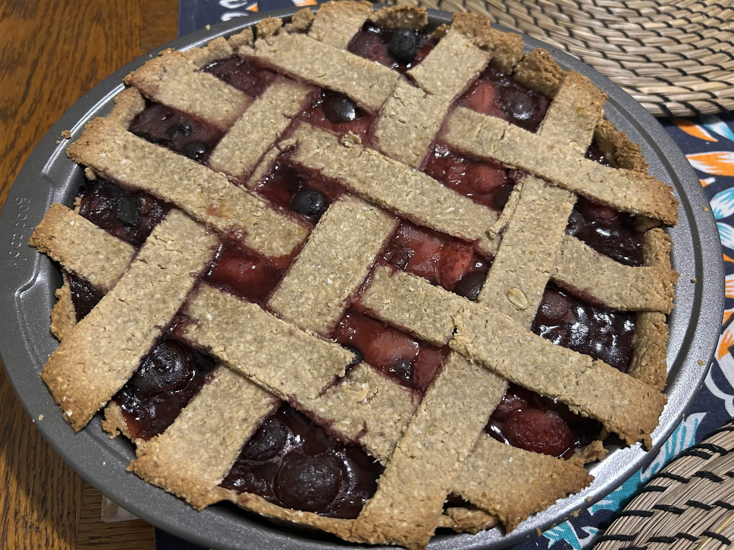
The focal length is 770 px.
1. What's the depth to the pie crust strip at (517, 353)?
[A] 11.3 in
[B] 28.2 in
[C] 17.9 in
A
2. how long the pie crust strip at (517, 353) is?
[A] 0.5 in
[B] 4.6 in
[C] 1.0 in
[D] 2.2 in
B
